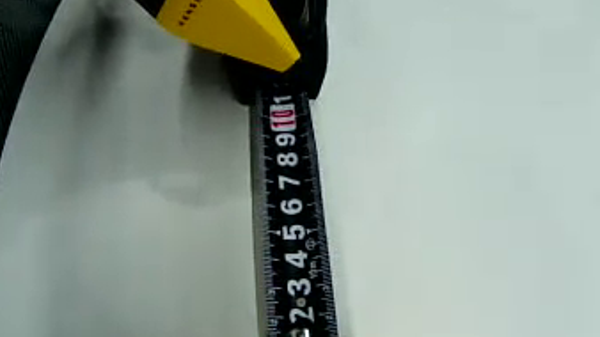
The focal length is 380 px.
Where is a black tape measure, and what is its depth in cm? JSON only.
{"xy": [302, 332], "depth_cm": 11.6}
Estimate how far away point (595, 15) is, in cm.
20.1
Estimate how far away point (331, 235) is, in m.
0.142
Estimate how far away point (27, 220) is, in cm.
14.9
